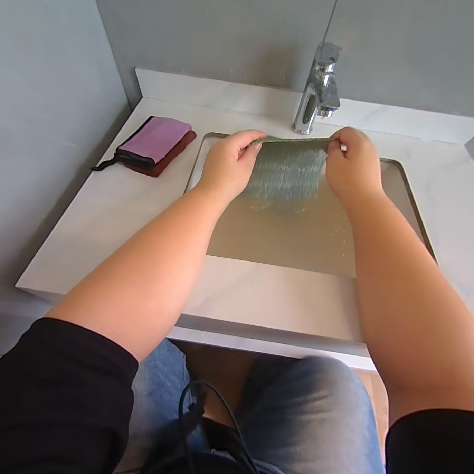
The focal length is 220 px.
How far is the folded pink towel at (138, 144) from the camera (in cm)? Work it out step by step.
Endpoints: (92, 169), (190, 126)
True span: about 21.3 cm
Span in pixels = sqrt((190 - 92)^2 + (169 - 126)^2) = 107 px
Depth = focal length * true span / span in pixels = 220 * 21.3 / 107 = 43.8 cm
